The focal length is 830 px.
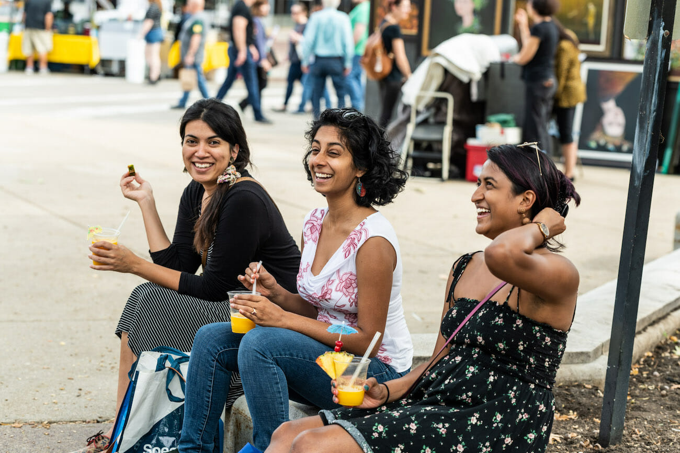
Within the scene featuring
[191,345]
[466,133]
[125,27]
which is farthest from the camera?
[125,27]

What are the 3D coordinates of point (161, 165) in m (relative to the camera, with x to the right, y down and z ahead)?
(-1.98, -0.68, 9.23)

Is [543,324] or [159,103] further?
[159,103]

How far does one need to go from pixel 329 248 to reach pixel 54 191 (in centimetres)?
561

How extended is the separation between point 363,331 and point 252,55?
10592 millimetres

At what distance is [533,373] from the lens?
2352mm

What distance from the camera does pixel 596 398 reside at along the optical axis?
148 inches

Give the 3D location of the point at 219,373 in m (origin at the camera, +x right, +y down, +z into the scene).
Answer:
(-0.40, 0.49, 2.78)

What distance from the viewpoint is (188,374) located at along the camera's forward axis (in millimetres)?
2799

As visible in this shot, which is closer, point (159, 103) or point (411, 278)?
point (411, 278)

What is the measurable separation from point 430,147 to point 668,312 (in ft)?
15.8

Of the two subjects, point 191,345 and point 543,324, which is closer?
point 543,324

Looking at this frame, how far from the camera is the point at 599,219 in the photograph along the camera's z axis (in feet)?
25.1

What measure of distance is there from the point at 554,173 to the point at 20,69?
2130 cm

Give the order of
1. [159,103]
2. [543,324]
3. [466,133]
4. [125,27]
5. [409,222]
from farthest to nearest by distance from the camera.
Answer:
[125,27] > [159,103] > [466,133] > [409,222] > [543,324]

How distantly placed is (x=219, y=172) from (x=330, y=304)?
2.85 feet

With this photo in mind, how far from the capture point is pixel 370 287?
268 centimetres

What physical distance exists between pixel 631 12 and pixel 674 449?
67.3 inches

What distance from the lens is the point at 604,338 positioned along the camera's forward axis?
4082 mm

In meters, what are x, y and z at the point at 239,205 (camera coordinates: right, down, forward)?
(-0.38, -0.08, 3.14)

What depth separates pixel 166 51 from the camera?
2123cm

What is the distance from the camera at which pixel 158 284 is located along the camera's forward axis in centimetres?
316

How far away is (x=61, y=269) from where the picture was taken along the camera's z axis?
5.51 metres
